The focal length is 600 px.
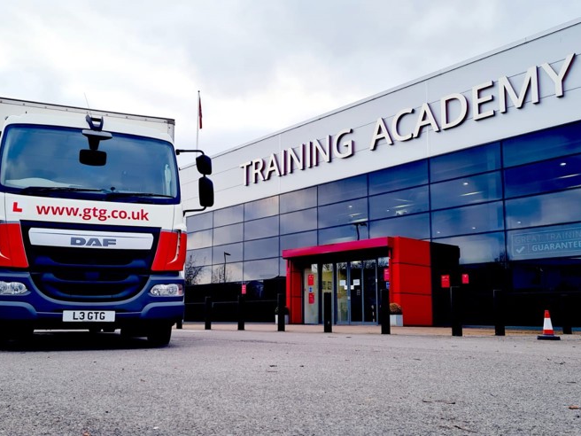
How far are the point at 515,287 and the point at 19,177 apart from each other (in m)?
17.0

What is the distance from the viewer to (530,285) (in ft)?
64.9

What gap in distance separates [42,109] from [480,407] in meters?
7.46

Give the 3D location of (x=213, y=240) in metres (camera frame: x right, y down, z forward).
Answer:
(-4.41, 1.30, 34.28)

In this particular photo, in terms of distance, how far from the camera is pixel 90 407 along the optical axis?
129 inches

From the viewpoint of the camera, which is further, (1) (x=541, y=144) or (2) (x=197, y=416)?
(1) (x=541, y=144)

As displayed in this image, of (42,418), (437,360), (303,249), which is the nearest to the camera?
(42,418)

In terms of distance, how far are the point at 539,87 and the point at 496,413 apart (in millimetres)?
19008

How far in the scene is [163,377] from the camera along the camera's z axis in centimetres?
465

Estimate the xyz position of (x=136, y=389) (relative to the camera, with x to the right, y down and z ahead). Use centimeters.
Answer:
(-103, 115, 399)

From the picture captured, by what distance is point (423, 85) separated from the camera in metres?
23.6

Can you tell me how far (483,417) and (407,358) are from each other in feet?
12.1

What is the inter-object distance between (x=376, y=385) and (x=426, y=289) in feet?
61.8

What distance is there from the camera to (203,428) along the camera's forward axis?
2738 mm

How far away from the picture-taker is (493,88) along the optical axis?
21340 millimetres

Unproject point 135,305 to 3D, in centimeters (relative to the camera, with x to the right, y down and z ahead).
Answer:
(-197, 111, 759)

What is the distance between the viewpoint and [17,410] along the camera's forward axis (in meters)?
3.13

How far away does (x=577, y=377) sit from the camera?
195 inches

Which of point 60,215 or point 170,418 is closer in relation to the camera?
point 170,418

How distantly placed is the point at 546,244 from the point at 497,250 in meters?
1.74

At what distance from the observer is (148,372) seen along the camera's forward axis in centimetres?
500

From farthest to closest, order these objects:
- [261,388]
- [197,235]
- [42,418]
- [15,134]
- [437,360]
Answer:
[197,235]
[15,134]
[437,360]
[261,388]
[42,418]

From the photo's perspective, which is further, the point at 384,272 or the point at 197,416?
the point at 384,272
